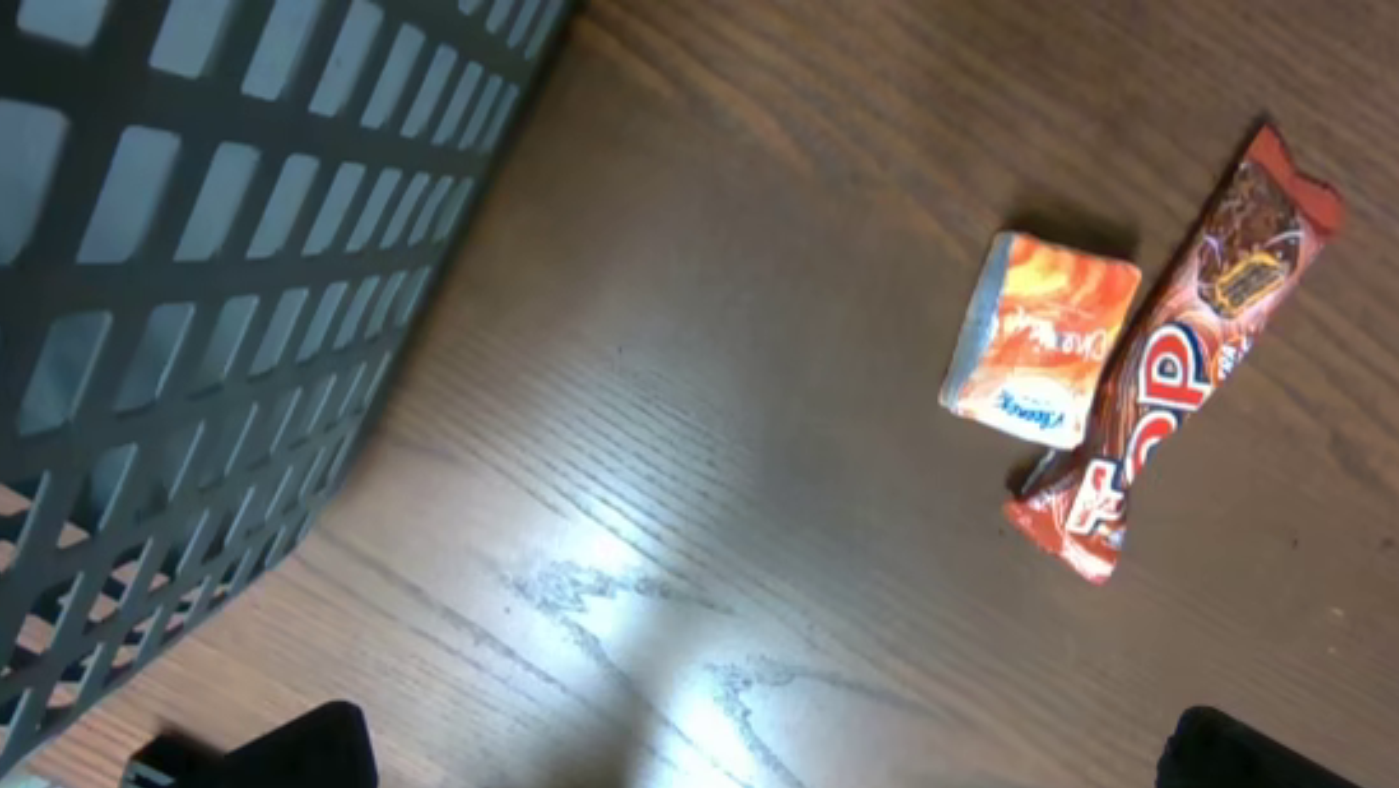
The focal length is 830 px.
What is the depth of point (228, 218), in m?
0.178
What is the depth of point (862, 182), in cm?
33.5
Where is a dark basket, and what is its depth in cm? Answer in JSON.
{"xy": [220, 156], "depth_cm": 16.5}
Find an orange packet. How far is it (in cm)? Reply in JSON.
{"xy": [1051, 297], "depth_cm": 30.8}
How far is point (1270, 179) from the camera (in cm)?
31.7
